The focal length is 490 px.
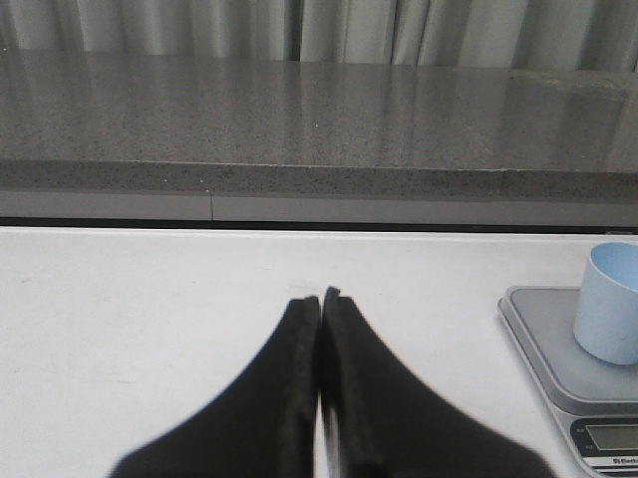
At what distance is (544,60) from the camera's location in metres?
1.190

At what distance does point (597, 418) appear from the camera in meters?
0.388

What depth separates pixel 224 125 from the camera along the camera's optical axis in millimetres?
730

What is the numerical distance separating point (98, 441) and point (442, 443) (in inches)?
15.44

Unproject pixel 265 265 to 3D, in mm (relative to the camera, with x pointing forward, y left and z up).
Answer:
(589, 65, -59)

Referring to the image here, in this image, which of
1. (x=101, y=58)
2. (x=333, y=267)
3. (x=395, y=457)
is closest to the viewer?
(x=395, y=457)

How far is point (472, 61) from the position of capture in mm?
1184

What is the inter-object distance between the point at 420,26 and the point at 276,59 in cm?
33.0

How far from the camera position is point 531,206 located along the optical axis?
25.78 inches

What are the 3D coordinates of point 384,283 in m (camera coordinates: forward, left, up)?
(0.566, -0.075, -0.077)

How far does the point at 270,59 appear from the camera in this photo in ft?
3.692

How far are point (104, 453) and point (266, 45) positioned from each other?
934 mm

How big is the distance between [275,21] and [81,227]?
2.136 ft

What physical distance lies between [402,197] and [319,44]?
1.995 feet

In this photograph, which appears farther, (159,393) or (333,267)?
(333,267)

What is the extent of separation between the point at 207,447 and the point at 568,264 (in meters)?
0.627

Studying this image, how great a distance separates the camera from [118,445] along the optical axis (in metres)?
0.375

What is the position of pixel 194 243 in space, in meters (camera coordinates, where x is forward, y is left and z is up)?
(0.622, 0.159, -0.034)

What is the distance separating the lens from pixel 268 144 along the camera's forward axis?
0.671 m

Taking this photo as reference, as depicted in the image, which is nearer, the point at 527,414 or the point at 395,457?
the point at 395,457

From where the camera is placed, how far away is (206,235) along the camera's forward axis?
639mm

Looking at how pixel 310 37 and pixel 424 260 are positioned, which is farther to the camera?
pixel 310 37

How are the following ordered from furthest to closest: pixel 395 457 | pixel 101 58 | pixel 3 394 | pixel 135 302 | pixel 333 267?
1. pixel 101 58
2. pixel 333 267
3. pixel 135 302
4. pixel 3 394
5. pixel 395 457
